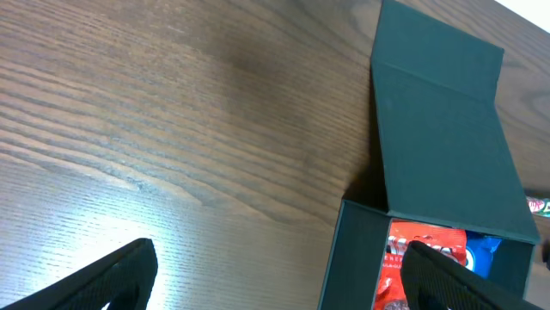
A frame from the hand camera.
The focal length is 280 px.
How far does the camera sit from the spot at pixel (1, 269) in millimetres? Number only. 231
What's the distance to the spot at pixel (117, 110) from the camera position in millimetres? Number only. 251
Estimate the real-world distance between the spot at pixel (36, 226) and the spot at pixel (484, 136). (in millimetres) Number only. 479
